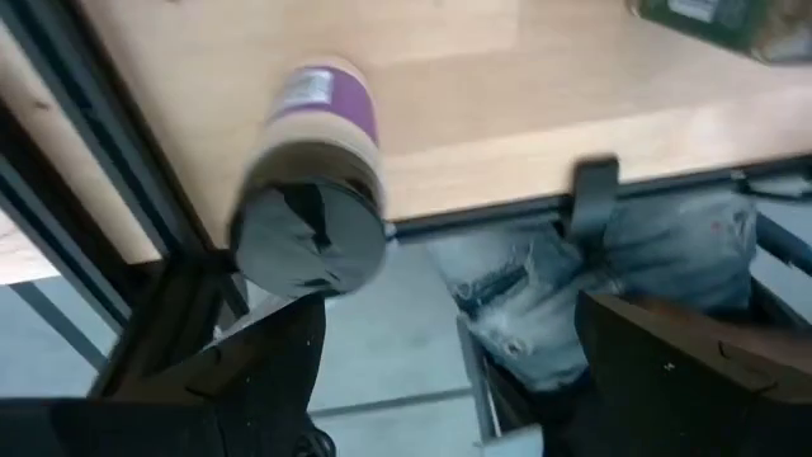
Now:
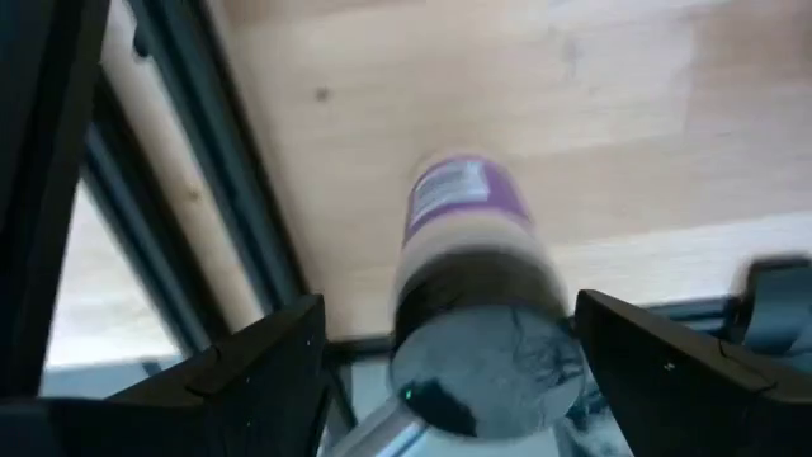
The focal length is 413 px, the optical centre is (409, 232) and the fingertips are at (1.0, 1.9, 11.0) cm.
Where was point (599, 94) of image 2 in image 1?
[445, 7]
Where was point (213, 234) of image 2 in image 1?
[72, 147]
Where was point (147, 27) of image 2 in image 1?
out of view
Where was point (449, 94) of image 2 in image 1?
[304, 4]
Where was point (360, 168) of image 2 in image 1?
[221, 77]
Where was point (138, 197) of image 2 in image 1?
out of view
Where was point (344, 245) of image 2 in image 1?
[214, 156]
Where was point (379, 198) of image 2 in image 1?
[243, 111]
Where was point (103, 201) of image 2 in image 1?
out of view
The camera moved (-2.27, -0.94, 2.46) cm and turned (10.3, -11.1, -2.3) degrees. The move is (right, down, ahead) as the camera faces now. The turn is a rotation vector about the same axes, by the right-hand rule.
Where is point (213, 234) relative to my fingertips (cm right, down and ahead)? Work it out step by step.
In image 1: (72, 147)
Lens distortion: small, but the point shifts too little to triangulate reliably
Depth ≈ 20.6 cm
Right of the camera = (x - centre x) * depth / focal length = (213 - 409) * 20.6 / 413 = -9.8 cm
Down from the camera = (y - centre y) * depth / focal length = (234 - 232) * 20.6 / 413 = 0.1 cm
Offset = (right, down, depth) - fingertips = (-9.8, 0.1, 20.6) - (1.0, 1.9, 11.0) = (-10.8, -1.8, 9.6) cm
Between the fingers? no
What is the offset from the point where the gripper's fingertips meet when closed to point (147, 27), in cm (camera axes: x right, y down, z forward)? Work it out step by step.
In image 1: out of view, so can't triangulate
Depth ≈ 15.5 cm
Right of the camera ≈ -10.0 cm
Down from the camera ≈ -7.8 cm
Offset = (right, down, depth) - fingertips = (-10.0, -7.8, 15.5) - (1.0, 1.9, 11.0) = (-11.0, -9.7, 4.5) cm
Between the fingers? no
